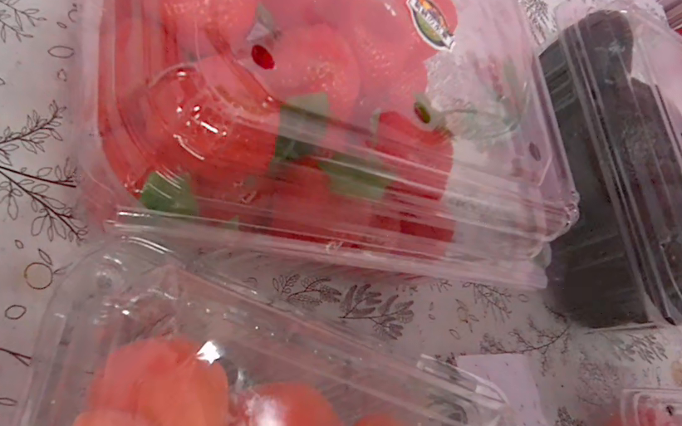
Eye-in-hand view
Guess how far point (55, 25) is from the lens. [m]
0.203 meters
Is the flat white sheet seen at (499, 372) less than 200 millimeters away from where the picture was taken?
No
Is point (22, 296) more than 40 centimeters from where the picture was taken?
No
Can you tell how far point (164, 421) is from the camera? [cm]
12.6 centimeters
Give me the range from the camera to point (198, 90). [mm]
162 millimeters
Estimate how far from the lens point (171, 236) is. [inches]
7.9 inches
